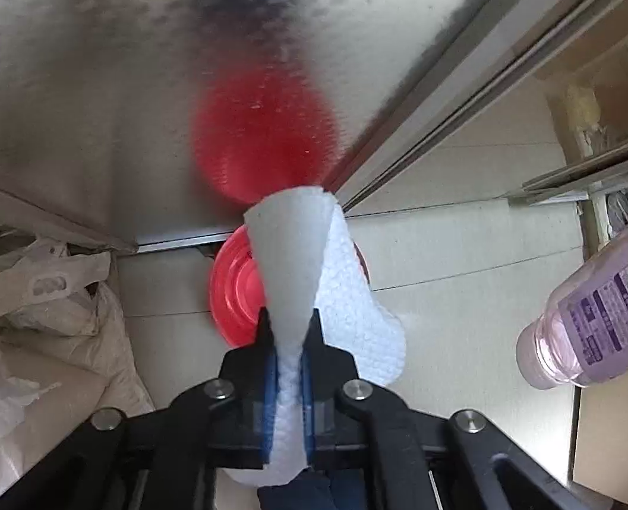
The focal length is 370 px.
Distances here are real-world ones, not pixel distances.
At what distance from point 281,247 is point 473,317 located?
2.307 feet

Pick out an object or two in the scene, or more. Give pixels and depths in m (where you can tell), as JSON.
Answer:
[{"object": "red bin", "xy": [236, 293]}, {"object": "white paper towel", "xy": [300, 281], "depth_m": 0.127}]

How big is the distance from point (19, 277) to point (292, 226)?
0.384m

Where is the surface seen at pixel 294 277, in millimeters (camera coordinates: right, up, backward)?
(-7, -8, -127)

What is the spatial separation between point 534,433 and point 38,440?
104.9 centimetres

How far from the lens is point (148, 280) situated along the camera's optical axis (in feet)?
1.909

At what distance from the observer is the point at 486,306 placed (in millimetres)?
731

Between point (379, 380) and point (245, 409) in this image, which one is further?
point (379, 380)

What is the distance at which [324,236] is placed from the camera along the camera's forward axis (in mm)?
138

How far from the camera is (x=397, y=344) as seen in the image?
0.151 meters

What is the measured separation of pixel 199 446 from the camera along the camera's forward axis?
65 mm

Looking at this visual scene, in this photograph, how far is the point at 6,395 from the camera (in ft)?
0.840

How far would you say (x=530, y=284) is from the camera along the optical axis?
30.08 inches

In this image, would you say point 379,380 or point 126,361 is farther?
point 126,361

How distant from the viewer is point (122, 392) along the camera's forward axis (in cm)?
44.6

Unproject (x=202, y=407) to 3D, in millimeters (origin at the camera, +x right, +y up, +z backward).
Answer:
(-25, -36, -77)

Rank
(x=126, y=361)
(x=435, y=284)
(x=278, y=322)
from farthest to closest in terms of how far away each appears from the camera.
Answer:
(x=435, y=284)
(x=126, y=361)
(x=278, y=322)

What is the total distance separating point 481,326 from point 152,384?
26.31 inches
